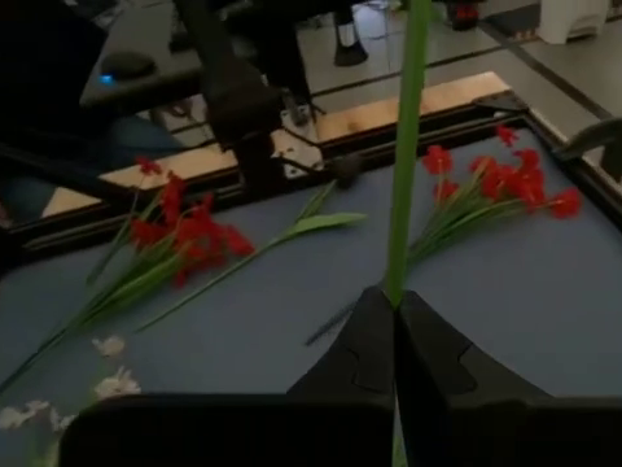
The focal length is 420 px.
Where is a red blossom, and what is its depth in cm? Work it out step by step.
Position in the image: (565, 203)
Endpoints: (550, 212), (579, 197)
Size in the image = sqrt((579 - 550)^2 + (212 - 197)^2) = 33 px
Actual size ≈ 3.4 cm
Distance = focal length * actual size / size in the image = 420 * 3.4 / 33 = 43.3 cm
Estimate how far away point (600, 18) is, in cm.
257.7
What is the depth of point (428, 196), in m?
0.514
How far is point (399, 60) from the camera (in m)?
2.827
